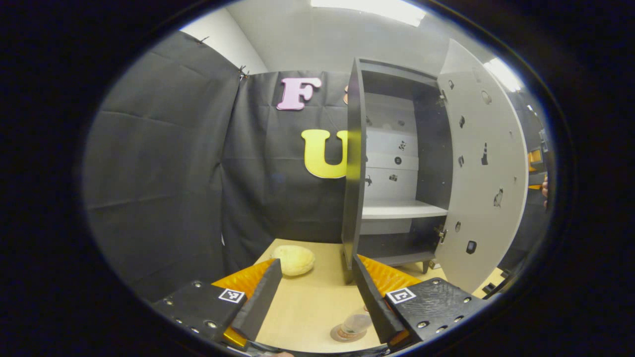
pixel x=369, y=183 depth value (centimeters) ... 73.9
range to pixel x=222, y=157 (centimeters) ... 87.6
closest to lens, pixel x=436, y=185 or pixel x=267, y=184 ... pixel x=436, y=185
